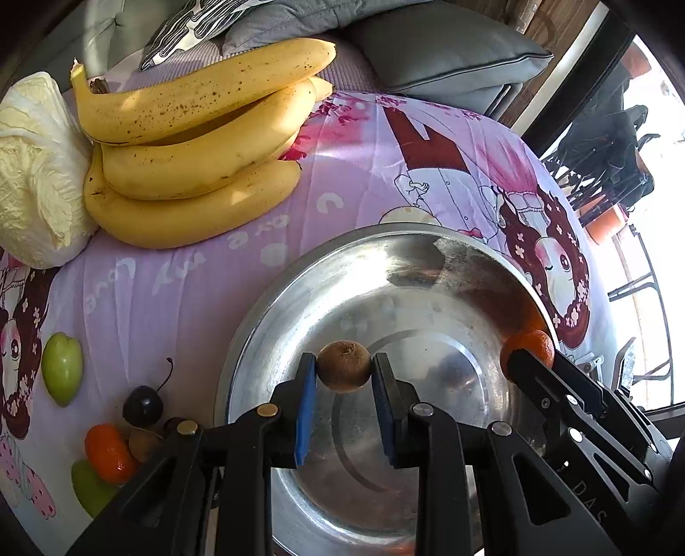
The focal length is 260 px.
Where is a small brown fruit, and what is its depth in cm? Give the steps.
Pixel: (343, 363)
Opposite edges: (317, 366), (370, 366)
Size in pixels = 370 - 317 = 53 px
Real size ≈ 2.4 cm
Depth = focal length * real size / size in pixels = 260 * 2.4 / 53 = 11.8 cm
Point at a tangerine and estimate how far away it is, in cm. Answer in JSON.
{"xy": [534, 340], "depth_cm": 12.3}
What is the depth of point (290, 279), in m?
0.13
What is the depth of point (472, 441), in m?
0.07
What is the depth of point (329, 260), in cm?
14.2
